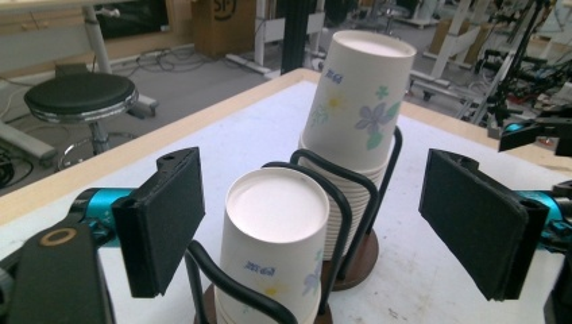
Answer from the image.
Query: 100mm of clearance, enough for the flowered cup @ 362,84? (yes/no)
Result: Yes
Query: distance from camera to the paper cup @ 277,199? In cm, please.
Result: ~16.3cm
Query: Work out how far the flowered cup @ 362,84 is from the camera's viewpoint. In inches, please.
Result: ~7.0in
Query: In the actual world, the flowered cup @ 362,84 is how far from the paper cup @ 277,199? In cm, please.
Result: ~8.6cm
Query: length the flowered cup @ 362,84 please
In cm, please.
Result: ~9.0cm
